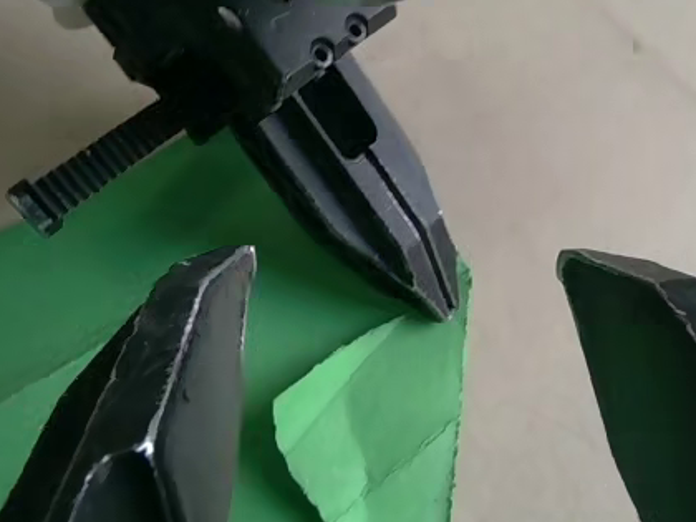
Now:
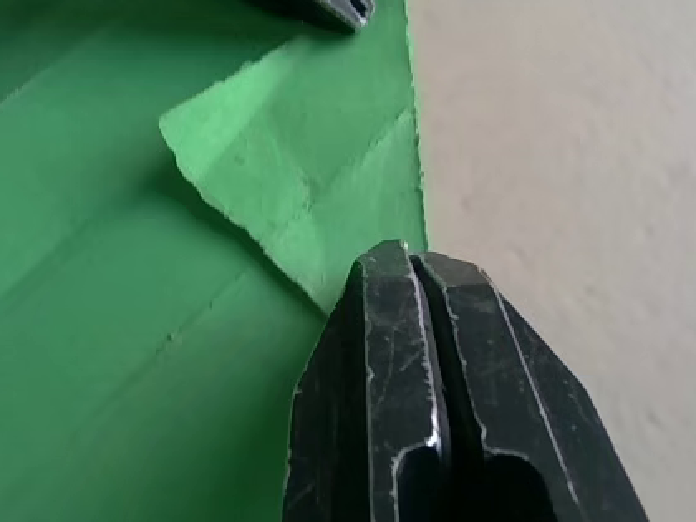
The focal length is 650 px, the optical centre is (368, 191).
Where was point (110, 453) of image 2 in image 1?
out of view
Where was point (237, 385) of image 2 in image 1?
out of view
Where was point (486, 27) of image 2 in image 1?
[525, 359]
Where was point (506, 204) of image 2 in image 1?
out of view
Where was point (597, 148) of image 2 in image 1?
[588, 498]
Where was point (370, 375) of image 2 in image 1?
out of view
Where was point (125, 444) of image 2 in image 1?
out of view
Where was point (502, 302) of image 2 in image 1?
out of view
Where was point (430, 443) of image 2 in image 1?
out of view
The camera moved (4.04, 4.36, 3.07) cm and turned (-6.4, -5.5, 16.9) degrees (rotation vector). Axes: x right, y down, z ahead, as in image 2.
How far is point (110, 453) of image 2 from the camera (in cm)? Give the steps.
Match in image 1: out of view, so can't triangulate
Estimated depth ~ 9.6 cm
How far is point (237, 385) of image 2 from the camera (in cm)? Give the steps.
Match in image 1: out of view, so can't triangulate
Estimated depth ~ 9.9 cm
